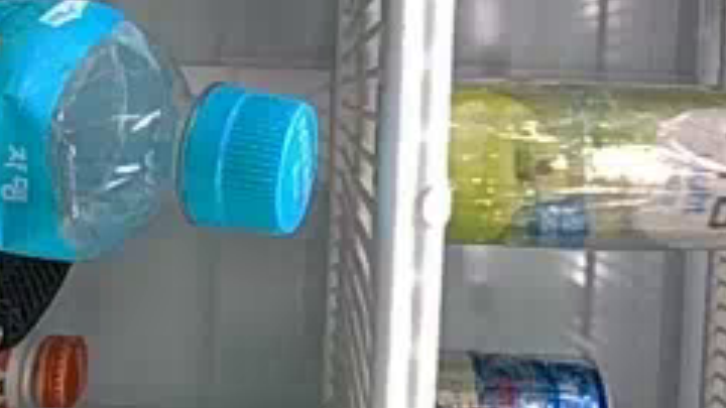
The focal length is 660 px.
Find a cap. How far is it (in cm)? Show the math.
Location: (246, 173)
Opposite edges: (240, 227), (258, 96)
Span in pixels = √((258 - 240)² + (227 - 96)²) = 132 px
Actual span ≈ 3.0 cm
Distance = focal length · actual span / span in pixels = 660 · 3.0 / 132 = 15.0 cm
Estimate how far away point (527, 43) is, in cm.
50.1
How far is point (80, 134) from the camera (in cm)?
14.0
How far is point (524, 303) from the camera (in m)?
0.508
